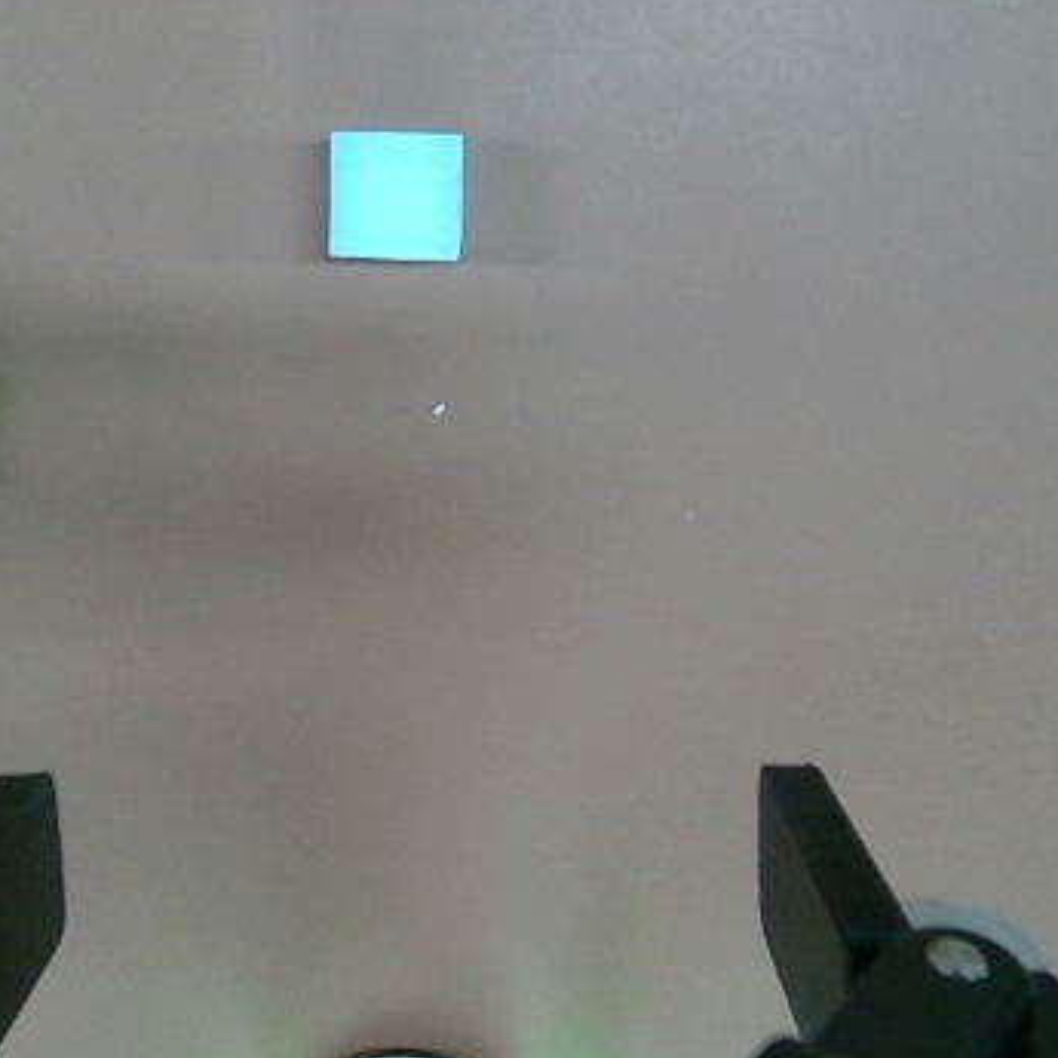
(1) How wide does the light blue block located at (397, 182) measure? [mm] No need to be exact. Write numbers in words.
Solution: sixty millimetres
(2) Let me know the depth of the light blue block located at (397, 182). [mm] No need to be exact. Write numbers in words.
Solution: five hundred fifty millimetres
